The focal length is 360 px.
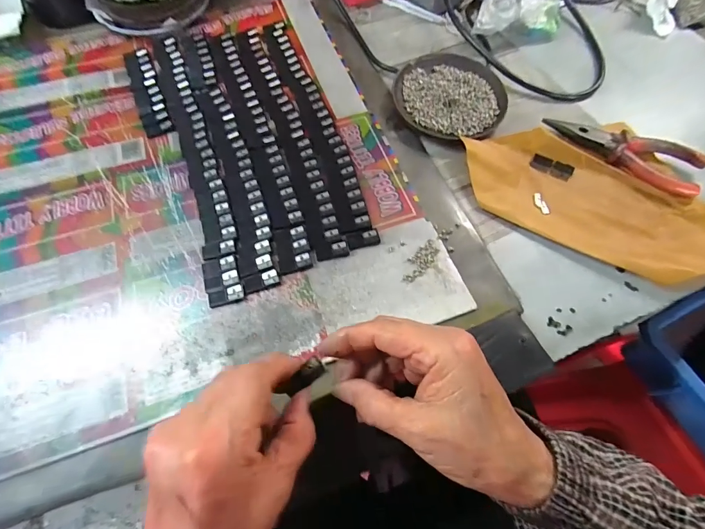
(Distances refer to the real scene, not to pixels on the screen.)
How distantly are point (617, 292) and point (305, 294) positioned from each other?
0.25 m

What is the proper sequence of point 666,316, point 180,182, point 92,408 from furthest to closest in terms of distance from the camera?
point 666,316 → point 180,182 → point 92,408

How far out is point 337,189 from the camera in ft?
1.08

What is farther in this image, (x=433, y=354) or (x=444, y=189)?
(x=444, y=189)

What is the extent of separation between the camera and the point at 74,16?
0.45 metres

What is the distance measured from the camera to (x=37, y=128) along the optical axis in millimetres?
366

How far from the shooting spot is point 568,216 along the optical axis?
32.2cm

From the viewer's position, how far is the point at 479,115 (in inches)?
14.17

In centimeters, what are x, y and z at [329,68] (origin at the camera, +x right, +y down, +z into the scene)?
(-2.6, -22.3, 41.0)

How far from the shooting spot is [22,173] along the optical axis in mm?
341

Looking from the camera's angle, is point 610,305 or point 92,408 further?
point 610,305

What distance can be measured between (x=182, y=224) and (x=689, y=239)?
0.43 meters

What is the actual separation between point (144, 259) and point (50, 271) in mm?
73

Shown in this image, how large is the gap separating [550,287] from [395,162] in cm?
17.6

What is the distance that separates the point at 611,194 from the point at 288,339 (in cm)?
31.9

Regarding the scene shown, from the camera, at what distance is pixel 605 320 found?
0.28 meters

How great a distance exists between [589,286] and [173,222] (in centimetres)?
35.5

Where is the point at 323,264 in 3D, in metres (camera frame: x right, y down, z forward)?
(-0.024, 0.000, 0.297)

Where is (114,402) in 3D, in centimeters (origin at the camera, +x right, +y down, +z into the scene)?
(-16.3, 9.5, 24.7)

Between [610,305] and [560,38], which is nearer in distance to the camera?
[610,305]

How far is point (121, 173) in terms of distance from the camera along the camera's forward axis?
1.114 feet

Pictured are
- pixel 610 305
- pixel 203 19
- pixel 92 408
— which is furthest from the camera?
pixel 203 19

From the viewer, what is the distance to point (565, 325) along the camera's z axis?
0.28 m
